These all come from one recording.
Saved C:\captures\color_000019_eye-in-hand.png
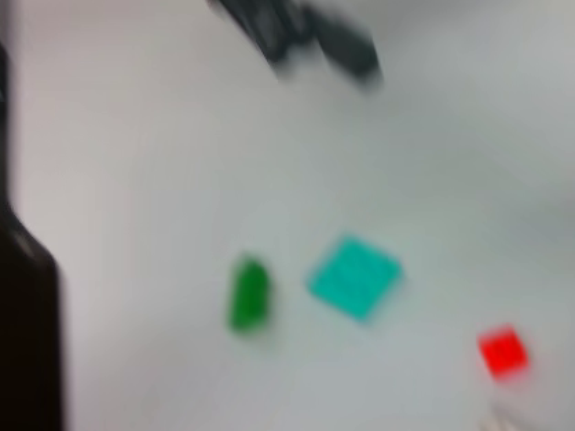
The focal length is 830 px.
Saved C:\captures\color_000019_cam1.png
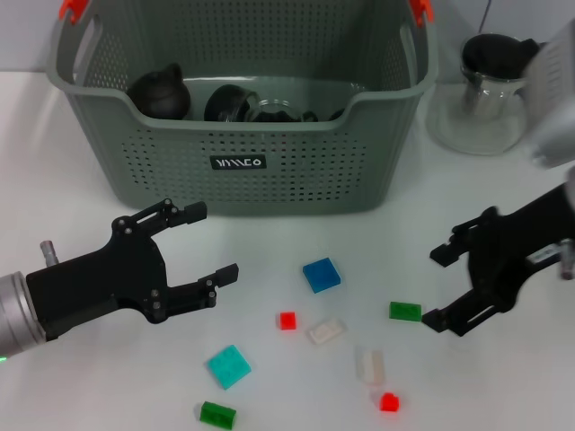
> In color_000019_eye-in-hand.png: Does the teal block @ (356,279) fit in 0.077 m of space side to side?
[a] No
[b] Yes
b
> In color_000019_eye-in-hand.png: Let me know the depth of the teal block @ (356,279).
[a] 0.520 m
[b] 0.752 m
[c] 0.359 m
c
